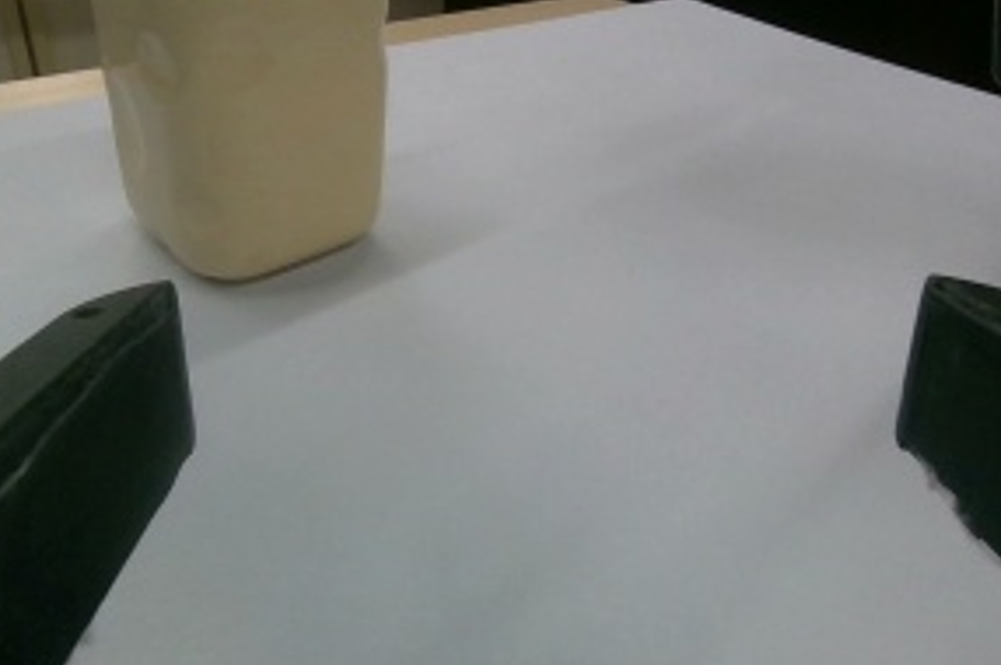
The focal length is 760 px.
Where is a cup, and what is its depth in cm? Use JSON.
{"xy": [243, 54], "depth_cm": 23.1}
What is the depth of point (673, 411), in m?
0.247
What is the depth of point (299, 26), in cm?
23.9
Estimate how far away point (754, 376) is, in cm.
26.5
